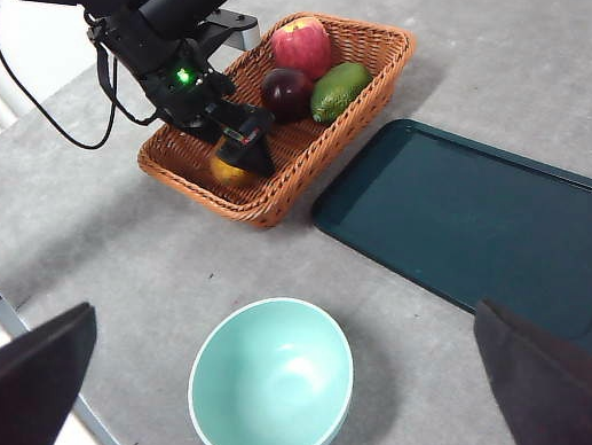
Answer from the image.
In the picture, if the orange fruit at pixel <228, 173> slid a little to the right, would the sideways gap between the orange fruit at pixel <228, 173> and the green fruit at pixel <339, 91> widen?
a: no b: yes
-> a
If a scanner read this picture from top to bottom, which of the orange fruit at pixel <228, 173> or the green fruit at pixel <339, 91> would get scanned last?
a: the orange fruit b: the green fruit
-> a
To approach the plate at pixel <482, 218>, should a gripper at the image's centre head right or left in the picture?
a: right b: left
-> a
Scanning this photo from top to bottom, which do you reach first, the green fruit at pixel <339, 91> or the orange fruit at pixel <228, 173>?
a: the green fruit b: the orange fruit
-> a
If someone meant to list the orange fruit at pixel <228, 173> and the green fruit at pixel <339, 91> from left to right but mistakenly went right to left, which would they name first, the green fruit at pixel <339, 91> or the orange fruit at pixel <228, 173>?
a: the orange fruit b: the green fruit
-> b
